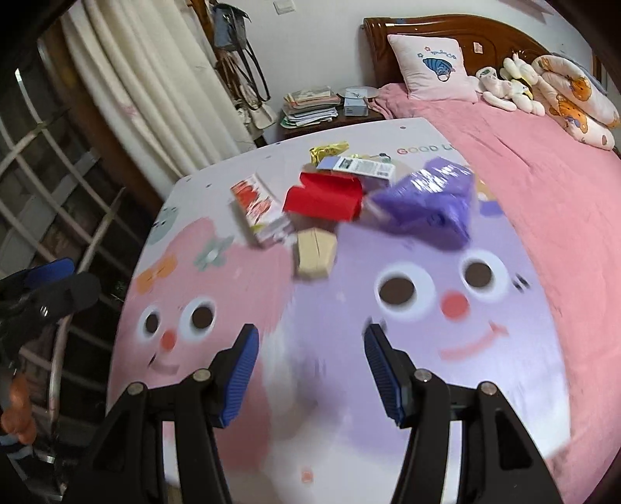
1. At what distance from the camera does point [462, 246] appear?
It's about 0.25 metres away.
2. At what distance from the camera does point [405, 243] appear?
It's about 0.27 metres away.
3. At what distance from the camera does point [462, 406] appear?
It's about 0.06 metres away.
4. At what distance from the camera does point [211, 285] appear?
It's about 0.32 metres away.
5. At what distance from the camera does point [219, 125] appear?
It's about 0.64 metres away.
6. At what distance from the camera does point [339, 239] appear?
It's about 0.30 metres away.
